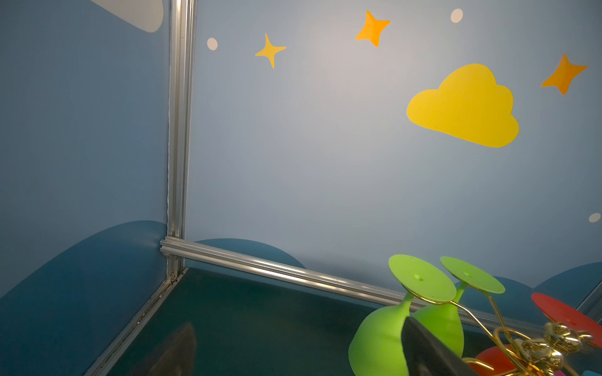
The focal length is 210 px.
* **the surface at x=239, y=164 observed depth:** 50.7 cm
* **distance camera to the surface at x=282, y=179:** 51.6 cm
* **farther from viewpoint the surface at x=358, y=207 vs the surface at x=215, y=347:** The surface at x=358, y=207
